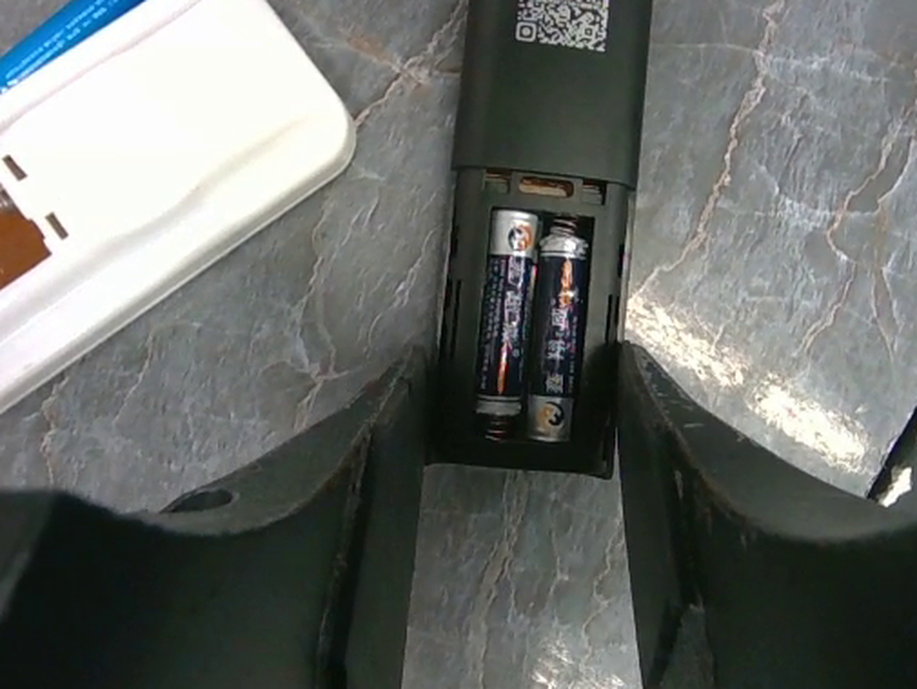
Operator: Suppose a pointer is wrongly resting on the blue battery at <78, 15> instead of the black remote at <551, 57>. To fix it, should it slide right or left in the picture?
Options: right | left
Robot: right
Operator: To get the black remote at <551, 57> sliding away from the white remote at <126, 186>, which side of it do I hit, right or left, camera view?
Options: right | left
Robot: left
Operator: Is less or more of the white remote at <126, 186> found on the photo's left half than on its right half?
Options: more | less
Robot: more
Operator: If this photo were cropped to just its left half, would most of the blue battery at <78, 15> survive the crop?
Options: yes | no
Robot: yes
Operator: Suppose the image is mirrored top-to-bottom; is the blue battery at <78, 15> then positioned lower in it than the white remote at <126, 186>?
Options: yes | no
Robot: yes
